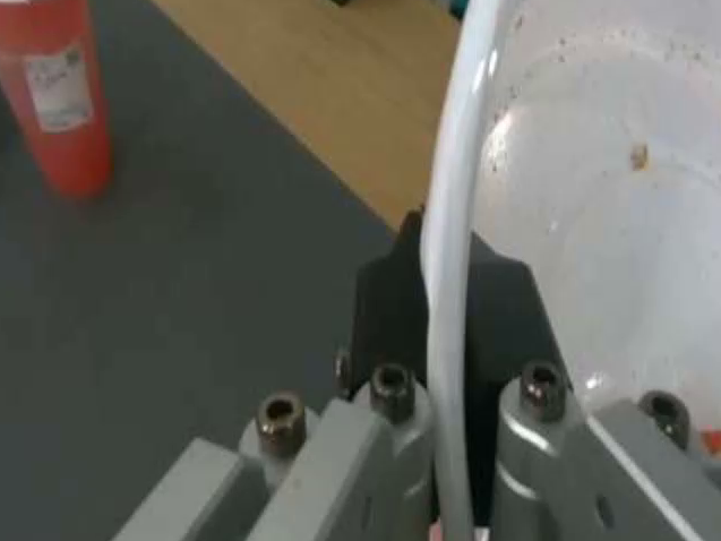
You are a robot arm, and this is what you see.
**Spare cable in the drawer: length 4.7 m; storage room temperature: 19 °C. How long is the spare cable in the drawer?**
4.7 m

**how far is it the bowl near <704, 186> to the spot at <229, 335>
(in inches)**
Looks like 14.5 in.

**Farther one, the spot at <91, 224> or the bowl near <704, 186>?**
The spot at <91, 224> is the farther one.

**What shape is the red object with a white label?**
Roughly cylindrical

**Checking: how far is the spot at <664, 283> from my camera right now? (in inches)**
It's about 7.2 in away.

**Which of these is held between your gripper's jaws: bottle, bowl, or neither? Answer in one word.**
Bowl

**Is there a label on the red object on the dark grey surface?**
Yes, a white label

